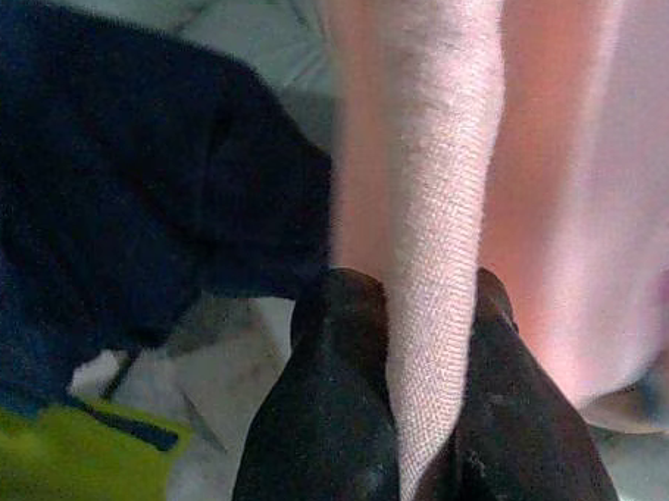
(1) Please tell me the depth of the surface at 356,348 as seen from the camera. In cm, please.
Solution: About 6.6 cm
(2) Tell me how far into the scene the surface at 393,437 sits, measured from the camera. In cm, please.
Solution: About 6.0 cm
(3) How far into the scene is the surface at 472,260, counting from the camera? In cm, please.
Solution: About 6.3 cm
